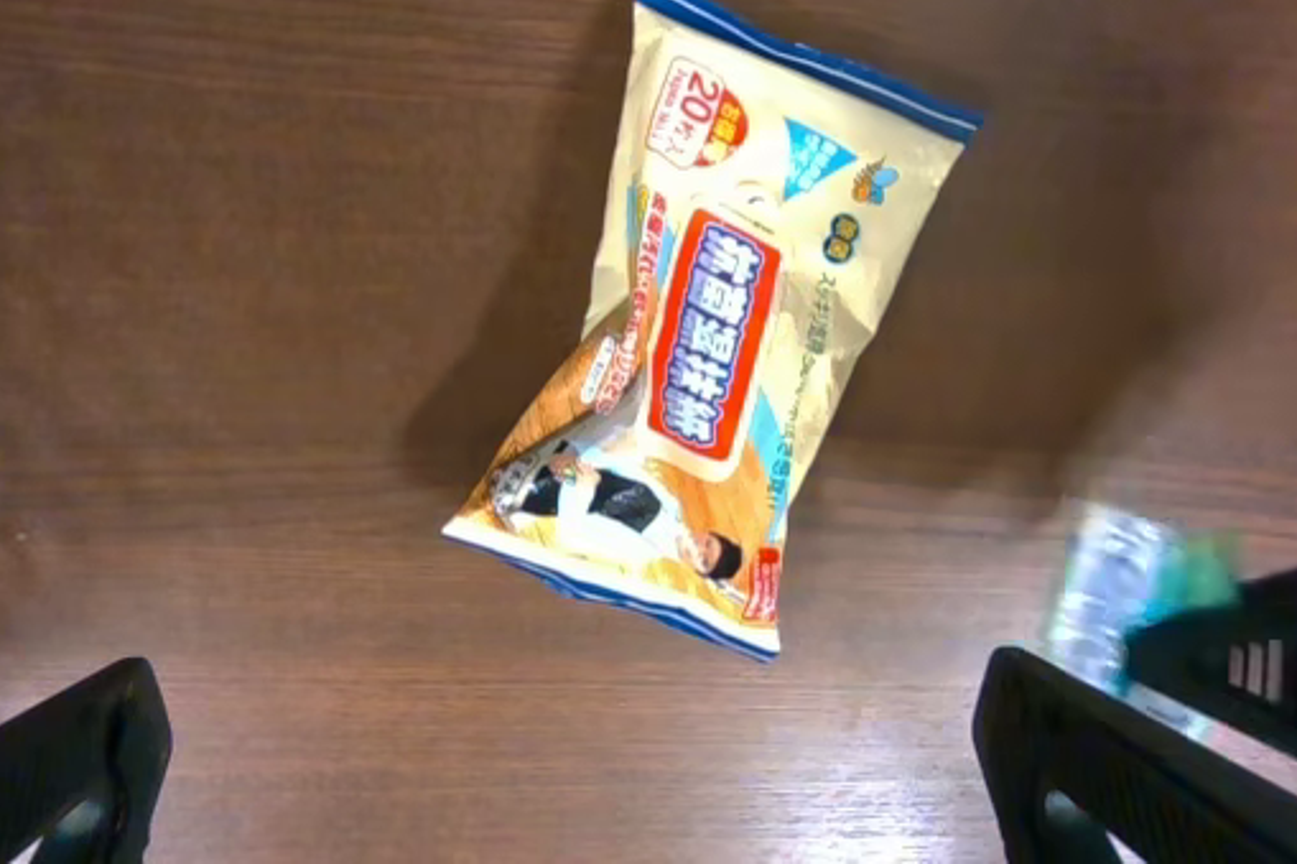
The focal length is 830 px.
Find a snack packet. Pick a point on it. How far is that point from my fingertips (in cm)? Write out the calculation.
Where the fingertips would meet: pixel (572, 699), depth ≈ 9.5 cm
Snack packet: pixel (788, 154), depth ≈ 30.4 cm
Ahead = object depth − fingertip depth = 30.4 − 9.5 = 20.9 cm
Right of the fingertips ≈ 7.7 cm
Down from the fingertips ≈ -12.7 cm
Straight-line distance = √(ahead² + right² + down²) = √(20.9² + 7.7² + (-12.7)²) = 25.6 cm
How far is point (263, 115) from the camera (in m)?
0.311
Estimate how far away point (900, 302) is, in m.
0.339
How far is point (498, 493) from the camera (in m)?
0.293
